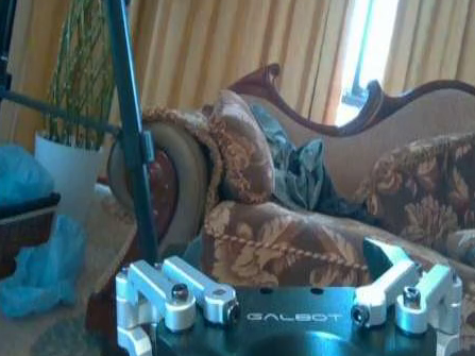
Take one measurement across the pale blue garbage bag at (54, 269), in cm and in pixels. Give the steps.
Physical size ≈ 23.4 cm
Opposite edges: (16, 261), (78, 274)
Apparent size = sqrt((78 - 16)^2 + (274 - 261)^2) = 63 px
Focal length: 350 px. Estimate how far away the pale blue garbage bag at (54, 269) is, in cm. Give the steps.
Distance from the camera = focal length * physical size / apparent size = 350 * 23.4 / 63 = 130.0 cm
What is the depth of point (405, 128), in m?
1.948
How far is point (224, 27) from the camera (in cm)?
246.9
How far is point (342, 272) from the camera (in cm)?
99.7
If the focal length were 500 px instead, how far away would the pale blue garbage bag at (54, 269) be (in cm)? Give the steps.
Distance from the camera = focal length * physical size / apparent size = 500 * 23.4 / 63 = 185.7 cm
